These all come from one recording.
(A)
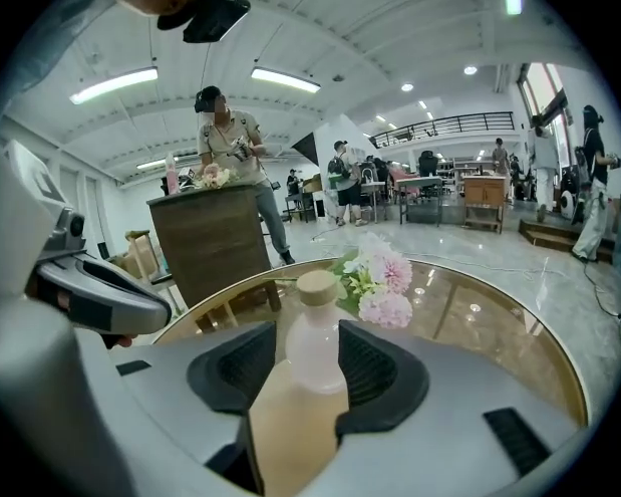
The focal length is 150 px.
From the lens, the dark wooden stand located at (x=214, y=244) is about 60.9 centimeters away.
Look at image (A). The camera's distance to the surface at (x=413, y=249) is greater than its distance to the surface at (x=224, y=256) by 76.8 centimeters.
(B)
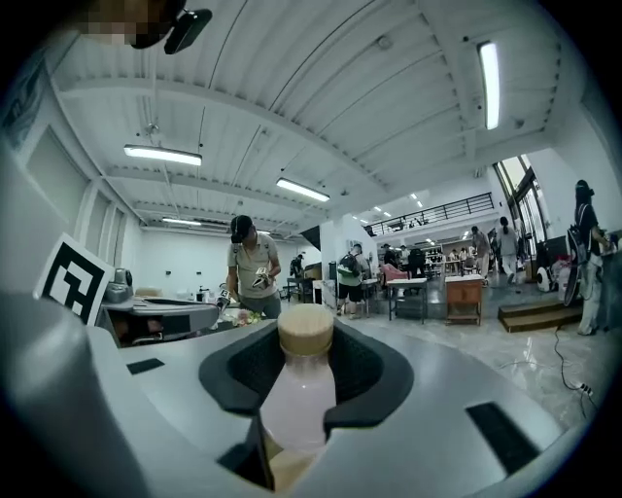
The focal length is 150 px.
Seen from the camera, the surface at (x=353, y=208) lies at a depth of 377.4 centimeters.
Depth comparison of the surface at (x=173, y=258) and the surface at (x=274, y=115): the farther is the surface at (x=173, y=258).
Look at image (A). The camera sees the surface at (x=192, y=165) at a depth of 378.7 centimeters.
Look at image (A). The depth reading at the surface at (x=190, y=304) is 55.6 centimeters.
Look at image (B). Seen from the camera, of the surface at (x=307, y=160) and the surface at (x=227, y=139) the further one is the surface at (x=307, y=160).
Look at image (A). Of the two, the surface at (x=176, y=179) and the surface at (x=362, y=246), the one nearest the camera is the surface at (x=362, y=246).
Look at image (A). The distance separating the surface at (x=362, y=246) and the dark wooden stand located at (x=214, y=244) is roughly 63.8 centimeters.
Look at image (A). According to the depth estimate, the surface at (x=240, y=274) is 70.7 centimeters from the camera.
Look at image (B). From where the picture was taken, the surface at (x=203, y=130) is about 136.5 centimeters away.
